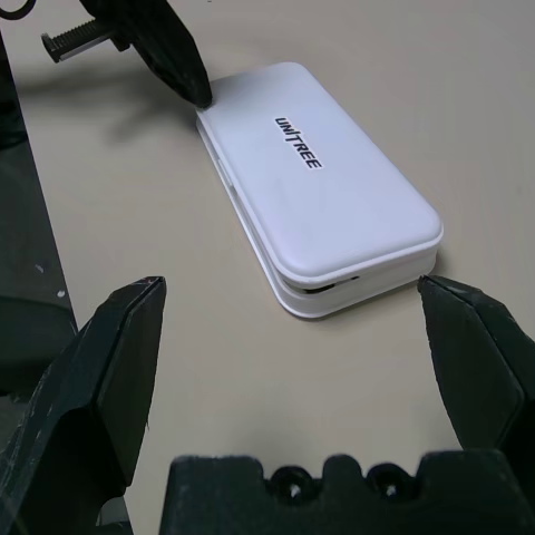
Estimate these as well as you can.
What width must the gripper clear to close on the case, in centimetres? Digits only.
9
